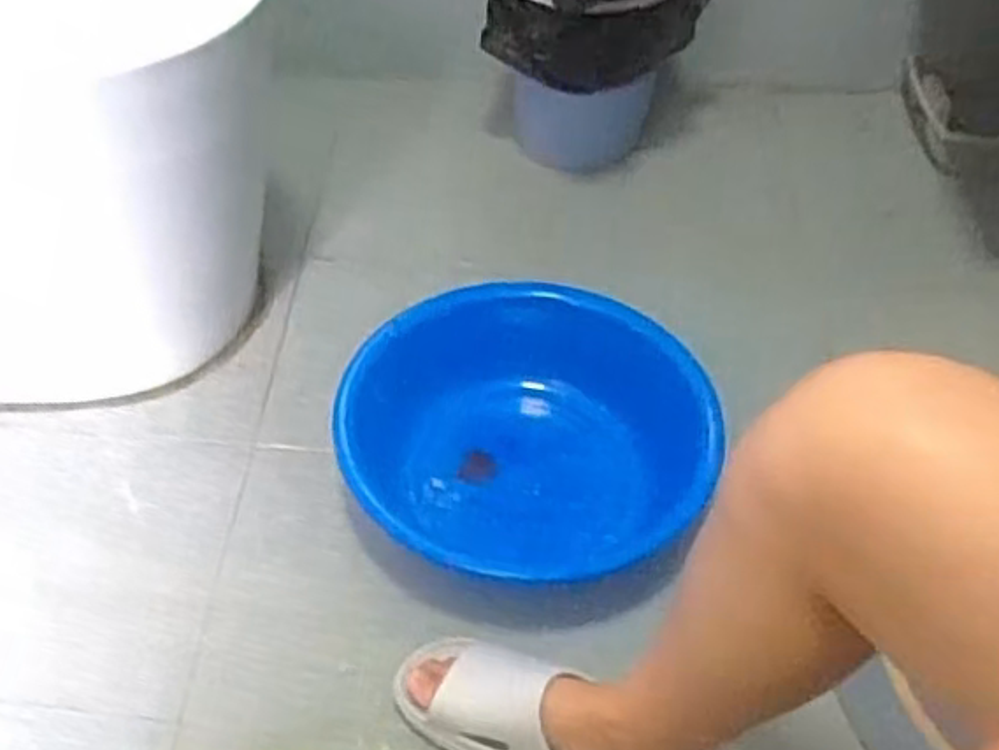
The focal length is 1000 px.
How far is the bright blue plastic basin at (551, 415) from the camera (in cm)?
93.4
